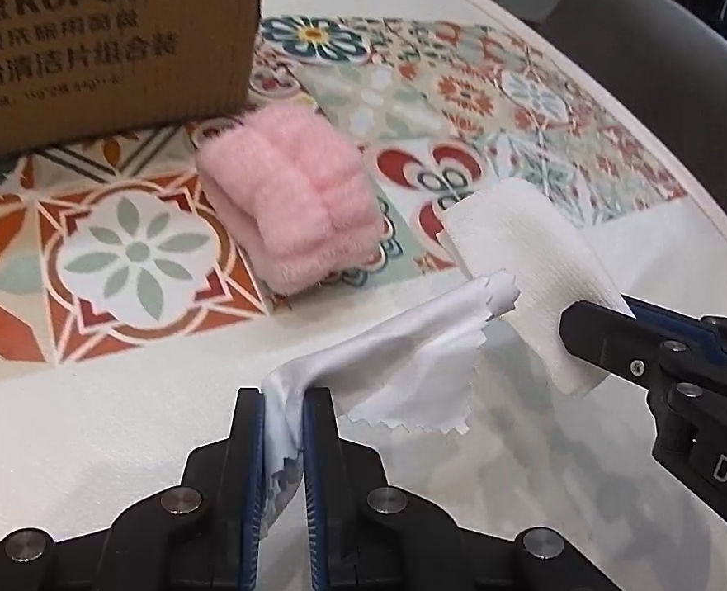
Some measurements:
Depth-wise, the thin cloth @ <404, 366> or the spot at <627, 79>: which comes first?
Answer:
the thin cloth @ <404, 366>
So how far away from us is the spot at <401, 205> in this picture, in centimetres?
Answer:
27.8 centimetres
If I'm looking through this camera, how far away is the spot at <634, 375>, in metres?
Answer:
0.141 metres
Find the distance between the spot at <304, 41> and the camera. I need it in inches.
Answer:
14.7 inches
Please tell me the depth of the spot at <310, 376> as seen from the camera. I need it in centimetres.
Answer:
12.0 centimetres
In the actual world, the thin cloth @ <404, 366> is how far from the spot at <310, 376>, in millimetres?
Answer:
24 millimetres
